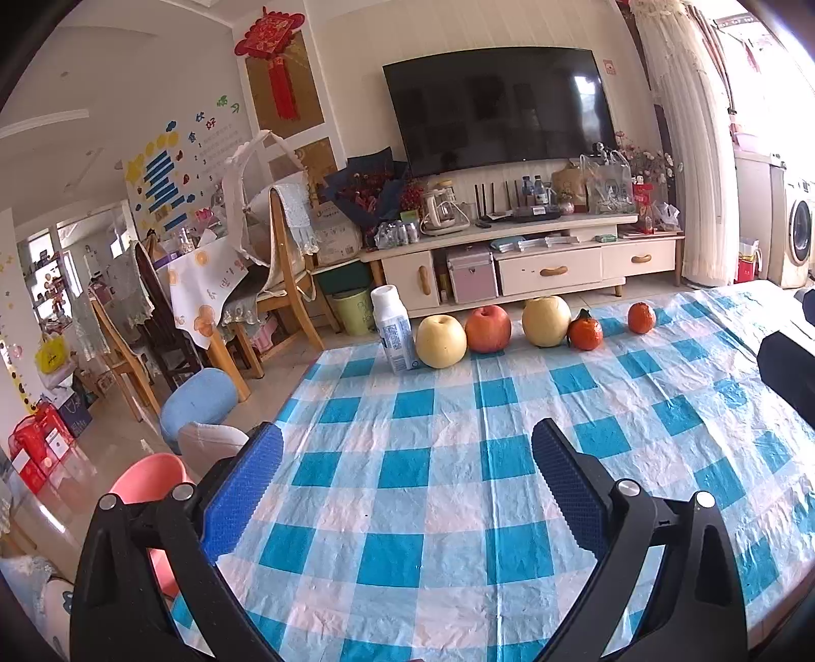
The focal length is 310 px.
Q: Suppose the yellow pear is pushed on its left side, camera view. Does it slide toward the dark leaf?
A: Yes.
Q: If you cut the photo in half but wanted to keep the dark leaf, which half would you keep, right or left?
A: Right.
